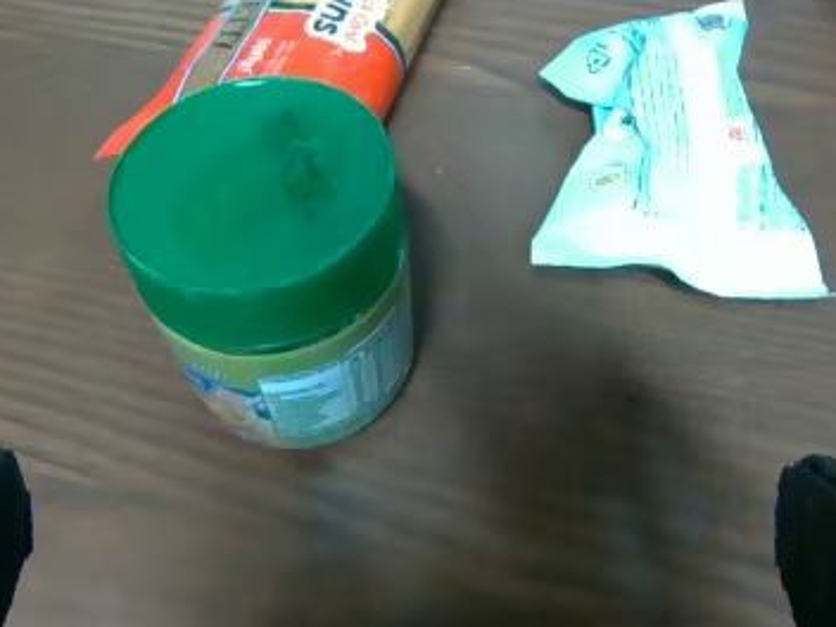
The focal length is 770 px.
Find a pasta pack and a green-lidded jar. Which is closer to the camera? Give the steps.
Pasta pack: pixel (328, 8), depth ≈ 28.8 cm
Green-lidded jar: pixel (255, 186), depth ≈ 17.1 cm
Compare the depths: 17.1 < 28.8
Closer: green-lidded jar
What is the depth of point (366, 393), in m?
0.204
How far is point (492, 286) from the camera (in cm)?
24.9
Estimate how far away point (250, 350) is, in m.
0.168
